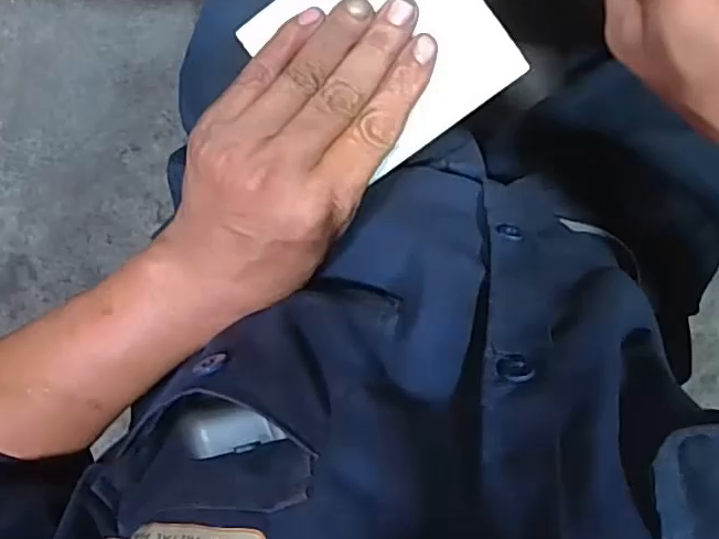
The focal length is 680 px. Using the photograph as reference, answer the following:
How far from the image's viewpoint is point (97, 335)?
32.8 centimetres

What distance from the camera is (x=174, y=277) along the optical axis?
1.062 ft

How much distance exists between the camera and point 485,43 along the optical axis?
28.9cm

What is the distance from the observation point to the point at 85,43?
3.114ft

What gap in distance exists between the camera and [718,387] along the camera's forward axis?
3.602 ft

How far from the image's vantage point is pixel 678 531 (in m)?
0.216

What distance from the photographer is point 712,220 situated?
1.655ft

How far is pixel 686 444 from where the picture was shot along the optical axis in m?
0.245

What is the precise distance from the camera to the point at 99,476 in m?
0.270
